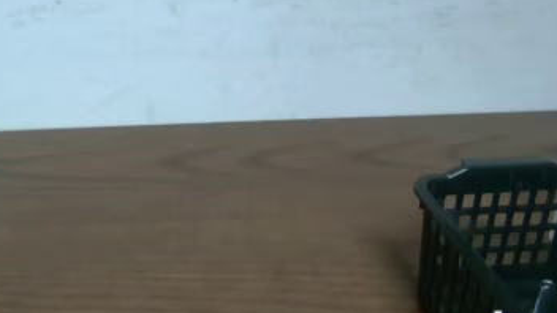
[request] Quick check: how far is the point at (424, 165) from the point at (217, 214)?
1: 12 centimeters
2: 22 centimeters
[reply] 2
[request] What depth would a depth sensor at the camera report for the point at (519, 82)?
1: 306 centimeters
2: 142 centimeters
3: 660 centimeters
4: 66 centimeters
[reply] 4
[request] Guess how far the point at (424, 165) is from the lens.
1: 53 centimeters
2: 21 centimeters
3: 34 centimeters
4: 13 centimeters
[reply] 1
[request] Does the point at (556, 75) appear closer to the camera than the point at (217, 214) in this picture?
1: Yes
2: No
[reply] 2
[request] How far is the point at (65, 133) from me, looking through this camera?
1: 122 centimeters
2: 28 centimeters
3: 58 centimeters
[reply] 3
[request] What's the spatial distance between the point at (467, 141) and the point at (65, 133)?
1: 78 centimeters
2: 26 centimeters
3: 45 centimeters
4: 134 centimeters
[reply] 3
